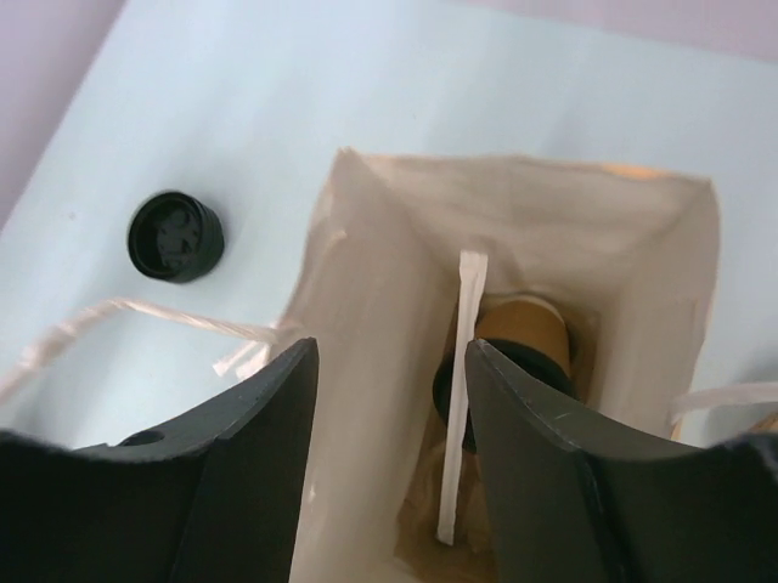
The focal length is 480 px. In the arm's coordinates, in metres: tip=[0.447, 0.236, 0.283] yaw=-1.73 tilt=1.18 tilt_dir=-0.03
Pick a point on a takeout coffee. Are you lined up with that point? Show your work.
Takeout coffee: pixel (522, 341)
Going straight down, the gripper lands at: (486, 396)
Offset right in the image ≈ 0.035 m
Offset up in the image ≈ 0.024 m
Image right, in the arm's axes = (cos(yaw), sin(yaw)) = (cos(-1.73), sin(-1.73)) = (-0.159, -0.987)
Image up, in the arm's axes = (-sin(yaw), cos(yaw)) = (0.987, -0.159)
Move = offset right × image right + offset up × image up = 0.035 × (-0.159, -0.987) + 0.024 × (0.987, -0.159) = (0.018, -0.038) m
Target = tip + move = (0.447, 0.236) + (0.018, -0.038) = (0.465, 0.198) m
Length of the move = √(0.018² + (-0.038)²) = 0.042 m
Lined up (within 0.02 m)? 0.042 ≥ 0.02, so no
